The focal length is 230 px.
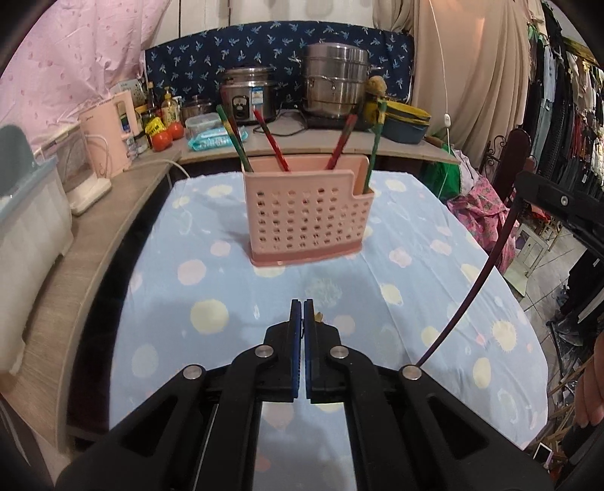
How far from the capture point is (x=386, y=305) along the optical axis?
0.31m

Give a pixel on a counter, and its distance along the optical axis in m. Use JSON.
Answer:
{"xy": [295, 145], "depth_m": 0.689}

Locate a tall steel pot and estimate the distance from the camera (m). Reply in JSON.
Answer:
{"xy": [336, 81], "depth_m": 0.718}

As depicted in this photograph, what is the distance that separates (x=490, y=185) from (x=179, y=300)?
4.476 ft

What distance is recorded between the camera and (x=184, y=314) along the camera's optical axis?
27.7 cm

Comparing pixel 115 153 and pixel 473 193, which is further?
pixel 473 193

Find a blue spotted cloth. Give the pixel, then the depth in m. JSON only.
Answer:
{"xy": [211, 276], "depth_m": 0.328}

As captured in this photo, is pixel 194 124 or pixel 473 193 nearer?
pixel 194 124

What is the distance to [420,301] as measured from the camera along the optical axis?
31.1 centimetres

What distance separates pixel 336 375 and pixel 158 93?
1435mm

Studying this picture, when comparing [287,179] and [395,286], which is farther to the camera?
[395,286]

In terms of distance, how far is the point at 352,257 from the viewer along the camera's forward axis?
1.220 ft

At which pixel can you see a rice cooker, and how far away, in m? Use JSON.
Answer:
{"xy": [247, 96], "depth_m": 0.780}

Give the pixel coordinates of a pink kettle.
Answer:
[110,132]

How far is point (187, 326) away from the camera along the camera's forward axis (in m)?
0.27

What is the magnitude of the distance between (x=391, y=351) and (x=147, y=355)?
12.42 inches

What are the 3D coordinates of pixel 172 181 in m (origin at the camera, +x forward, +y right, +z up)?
(0.641, -0.417, 0.202)

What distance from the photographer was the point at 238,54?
837 millimetres

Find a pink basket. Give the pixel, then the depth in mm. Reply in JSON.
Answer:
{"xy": [306, 223], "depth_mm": 316}

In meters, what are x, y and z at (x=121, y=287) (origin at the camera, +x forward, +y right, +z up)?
(0.315, -0.322, -0.076)

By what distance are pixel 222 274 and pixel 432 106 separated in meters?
1.33

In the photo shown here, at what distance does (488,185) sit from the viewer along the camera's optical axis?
90.2 cm

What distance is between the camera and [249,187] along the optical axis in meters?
0.27
